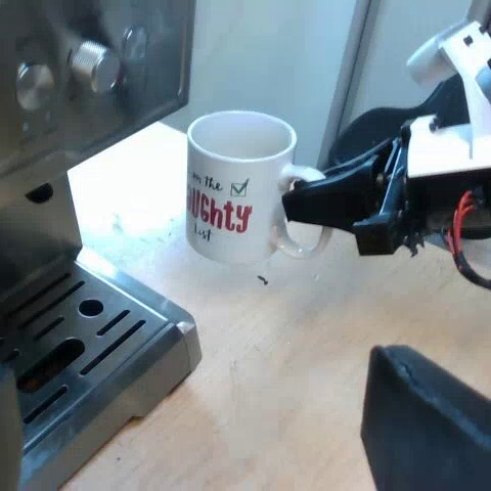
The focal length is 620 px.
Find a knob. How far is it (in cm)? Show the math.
Pixel: (94, 63)
Endpoints: (77, 48), (115, 81)
Size in the image = sqrt((115 - 77)^2 + (81 - 48)^2) = 50 px
Real size ≈ 2.2 cm
Depth = focal length * real size / size in the image = 620 * 2.2 / 50 = 27.3 cm
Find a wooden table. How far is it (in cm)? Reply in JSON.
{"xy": [297, 358], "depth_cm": 51.0}
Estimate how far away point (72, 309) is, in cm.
45.7
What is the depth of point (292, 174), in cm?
44.0
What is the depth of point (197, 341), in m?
0.468
